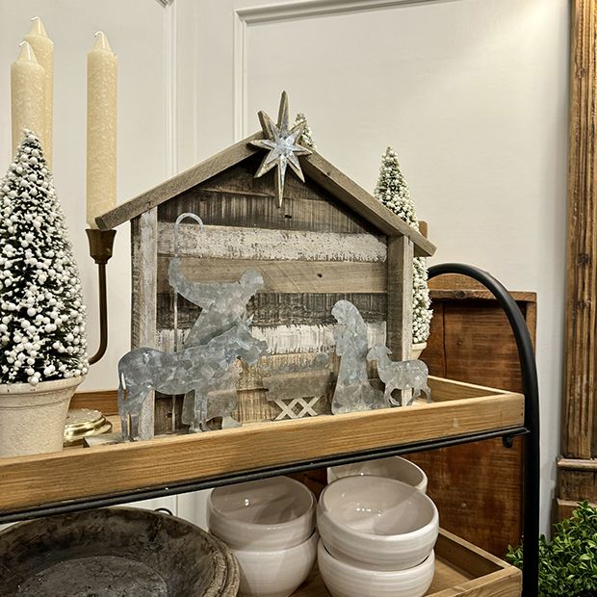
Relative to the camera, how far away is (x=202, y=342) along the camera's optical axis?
66 cm

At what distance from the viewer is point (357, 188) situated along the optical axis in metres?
0.77

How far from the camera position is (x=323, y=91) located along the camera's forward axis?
1407mm

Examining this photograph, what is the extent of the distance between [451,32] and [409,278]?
2.84ft

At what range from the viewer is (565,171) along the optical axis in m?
1.30

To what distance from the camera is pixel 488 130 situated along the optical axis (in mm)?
1347

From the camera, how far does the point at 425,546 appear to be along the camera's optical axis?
738 mm

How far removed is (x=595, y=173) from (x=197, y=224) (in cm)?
100

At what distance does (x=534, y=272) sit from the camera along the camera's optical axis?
1.32m

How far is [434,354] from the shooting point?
131 centimetres

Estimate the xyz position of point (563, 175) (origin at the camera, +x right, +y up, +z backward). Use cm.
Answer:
(63, 29, -131)

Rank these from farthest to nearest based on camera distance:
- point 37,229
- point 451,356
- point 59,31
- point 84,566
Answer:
point 451,356 → point 59,31 → point 84,566 → point 37,229

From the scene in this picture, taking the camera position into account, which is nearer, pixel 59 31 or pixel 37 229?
pixel 37 229

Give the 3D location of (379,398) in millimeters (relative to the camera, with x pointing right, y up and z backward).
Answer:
(114, -140, -777)

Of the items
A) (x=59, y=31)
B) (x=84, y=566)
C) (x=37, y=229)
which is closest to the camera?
(x=37, y=229)

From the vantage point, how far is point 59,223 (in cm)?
60

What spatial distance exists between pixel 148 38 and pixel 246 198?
0.79 metres

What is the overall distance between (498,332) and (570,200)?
35 cm

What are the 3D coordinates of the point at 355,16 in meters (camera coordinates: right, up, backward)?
(0.14, 0.71, -1.40)

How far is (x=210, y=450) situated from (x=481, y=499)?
3.00 feet

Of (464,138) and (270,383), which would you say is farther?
(464,138)

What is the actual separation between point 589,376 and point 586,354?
0.17ft

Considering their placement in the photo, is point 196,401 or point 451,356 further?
point 451,356
